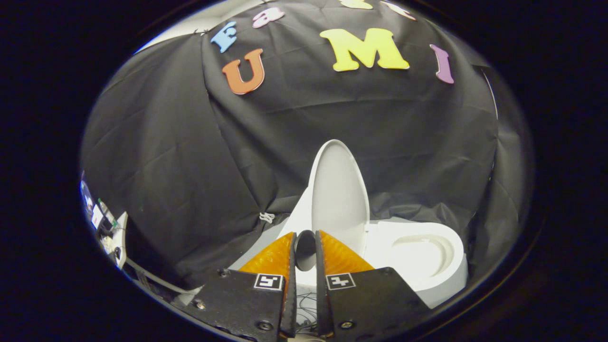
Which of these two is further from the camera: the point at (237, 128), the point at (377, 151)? point at (237, 128)
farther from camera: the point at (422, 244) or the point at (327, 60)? point at (327, 60)
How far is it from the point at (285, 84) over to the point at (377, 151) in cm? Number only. 71.9
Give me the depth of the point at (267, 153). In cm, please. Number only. 108.5
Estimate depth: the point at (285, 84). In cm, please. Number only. 74.1
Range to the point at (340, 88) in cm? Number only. 68.4
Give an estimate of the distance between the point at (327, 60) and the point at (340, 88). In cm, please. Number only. 20.4
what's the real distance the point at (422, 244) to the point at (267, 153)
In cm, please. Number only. 111.9
